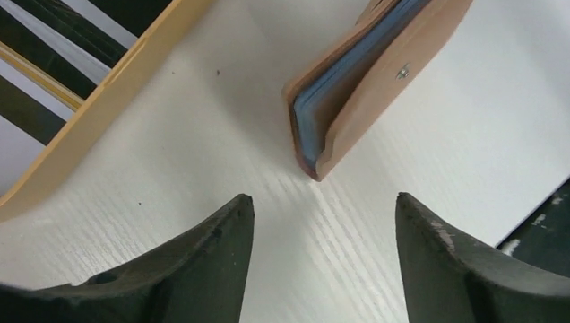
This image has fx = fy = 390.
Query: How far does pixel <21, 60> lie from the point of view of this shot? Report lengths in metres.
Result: 0.167 m
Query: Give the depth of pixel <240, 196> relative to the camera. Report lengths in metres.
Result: 0.141 m
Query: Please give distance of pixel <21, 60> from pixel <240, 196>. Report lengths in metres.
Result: 0.108 m
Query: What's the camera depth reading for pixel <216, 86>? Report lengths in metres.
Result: 0.201 m
